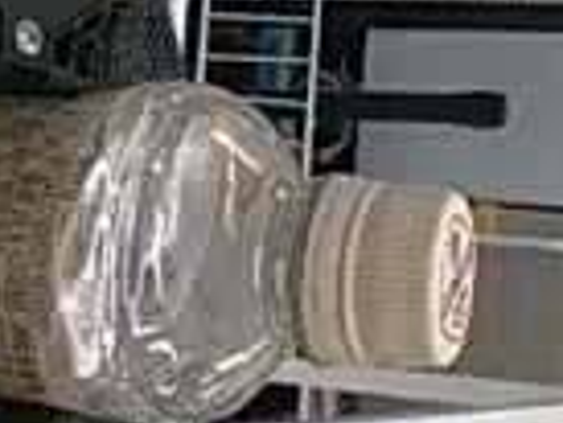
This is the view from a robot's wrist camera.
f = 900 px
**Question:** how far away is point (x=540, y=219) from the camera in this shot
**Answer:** 2.15 m.

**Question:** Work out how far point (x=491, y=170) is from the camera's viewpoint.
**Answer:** 2.21 m.

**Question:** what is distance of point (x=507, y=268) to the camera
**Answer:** 2.15 m.

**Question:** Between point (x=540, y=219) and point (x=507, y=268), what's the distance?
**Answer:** 0.15 m.

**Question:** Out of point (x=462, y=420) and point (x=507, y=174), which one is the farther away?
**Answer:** Point (x=507, y=174).

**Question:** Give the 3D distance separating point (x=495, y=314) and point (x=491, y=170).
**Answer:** 0.36 m.

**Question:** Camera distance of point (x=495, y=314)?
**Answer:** 2.16 m.

